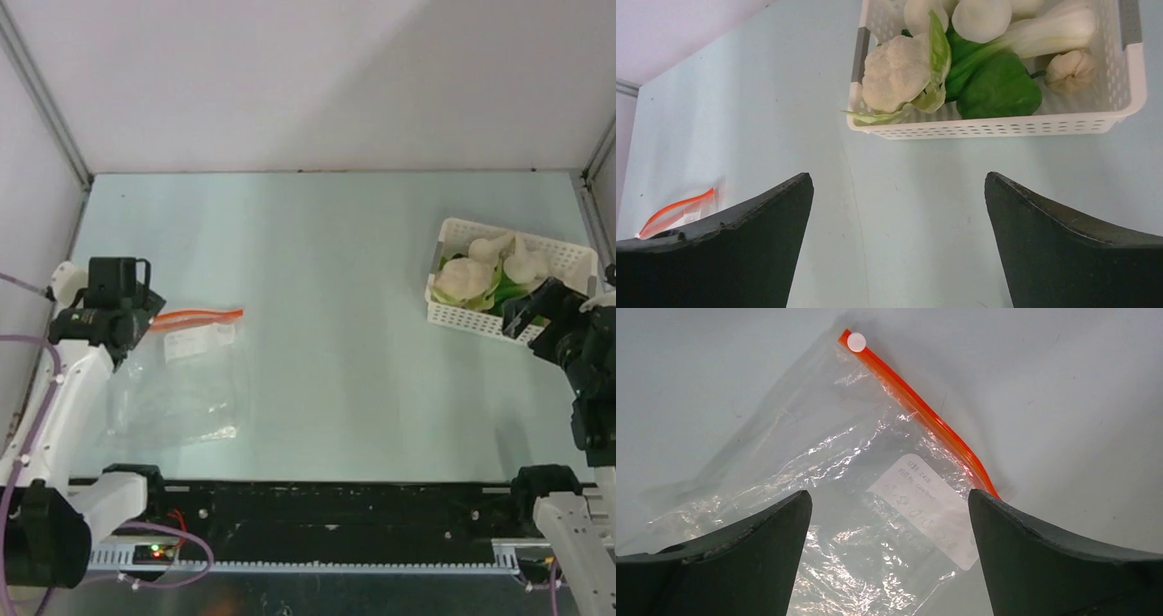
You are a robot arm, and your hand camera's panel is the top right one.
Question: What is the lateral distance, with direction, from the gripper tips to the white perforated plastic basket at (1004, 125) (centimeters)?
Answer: 10.8 cm right

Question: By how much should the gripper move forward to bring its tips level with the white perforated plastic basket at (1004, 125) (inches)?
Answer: approximately 4.9 in

